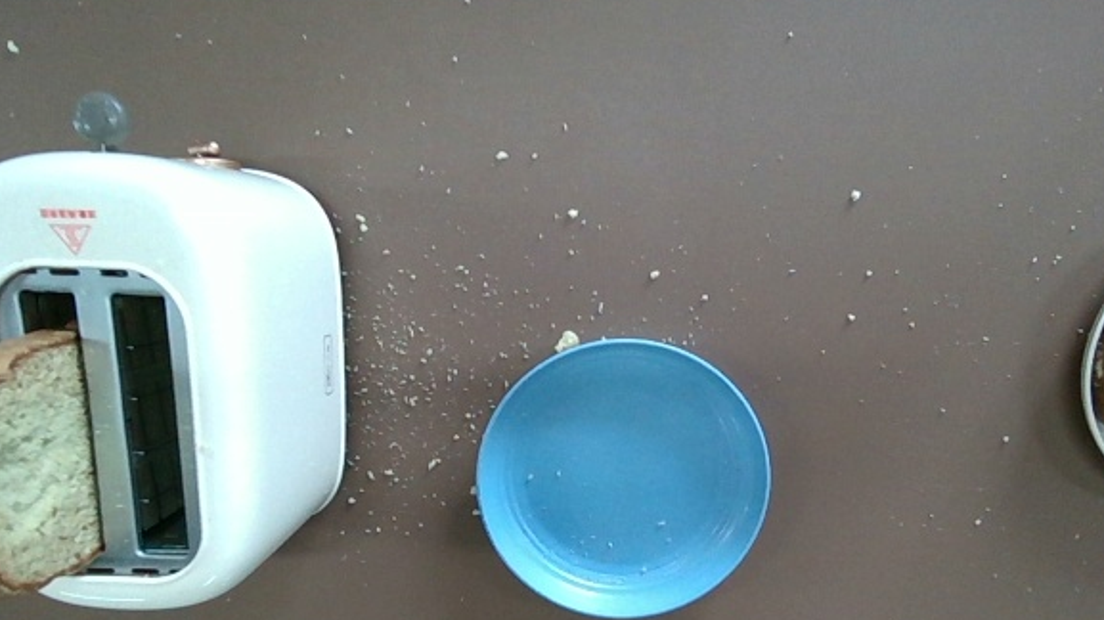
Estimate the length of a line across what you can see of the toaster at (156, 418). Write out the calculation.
True span ≈ 21.6 cm
Opposite edges: (156, 157), (156, 607)
Apparent span = 607 - 157 = 450 px
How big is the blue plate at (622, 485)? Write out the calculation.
True span ≈ 19.5 cm
Opposite edges: (494, 543), (752, 414)
Apparent span = √((752 - 494)² + (543 - 414)²) = 288 px
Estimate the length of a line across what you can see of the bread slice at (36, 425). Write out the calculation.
True span ≈ 11.2 cm
Opposite edges: (36, 333), (36, 588)
Apparent span = 588 - 333 = 255 px
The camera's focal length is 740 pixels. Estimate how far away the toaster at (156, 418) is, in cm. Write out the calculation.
Distance from the camera = focal length · true span / apparent span = 740 · 21.6 / 450 = 35.5 cm
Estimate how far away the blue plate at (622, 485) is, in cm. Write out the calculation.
Distance from the camera = focal length · true span / apparent span = 740 · 19.5 / 288 = 50.1 cm
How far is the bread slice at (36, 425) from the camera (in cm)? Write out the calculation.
Distance from the camera = focal length · true span / apparent span = 740 · 11.2 / 255 = 32.5 cm
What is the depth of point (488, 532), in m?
0.504
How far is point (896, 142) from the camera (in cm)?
47.5
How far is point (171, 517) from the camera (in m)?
0.391
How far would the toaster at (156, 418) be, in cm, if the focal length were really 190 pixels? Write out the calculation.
Distance from the camera = focal length · true span / apparent span = 190 · 21.6 / 450 = 9.1 cm
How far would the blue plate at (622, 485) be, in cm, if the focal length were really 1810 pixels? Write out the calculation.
Distance from the camera = focal length · true span / apparent span = 1810 · 19.5 / 288 = 122.6 cm
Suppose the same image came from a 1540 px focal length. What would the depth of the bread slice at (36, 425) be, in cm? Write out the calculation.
Distance from the camera = focal length · true span / apparent span = 1540 · 11.2 / 255 = 67.6 cm
